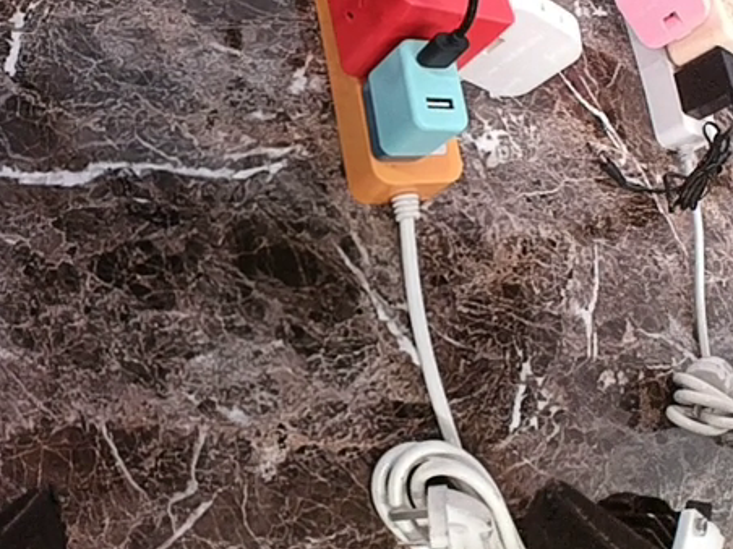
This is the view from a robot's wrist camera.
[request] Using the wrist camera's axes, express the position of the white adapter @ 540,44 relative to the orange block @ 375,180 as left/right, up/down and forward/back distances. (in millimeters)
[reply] 85 millimetres right, 69 millimetres up, 5 millimetres back.
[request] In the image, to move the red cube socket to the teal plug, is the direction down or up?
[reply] Down.
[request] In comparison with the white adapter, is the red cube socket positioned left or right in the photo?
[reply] Left.
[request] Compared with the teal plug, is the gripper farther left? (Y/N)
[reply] Y.
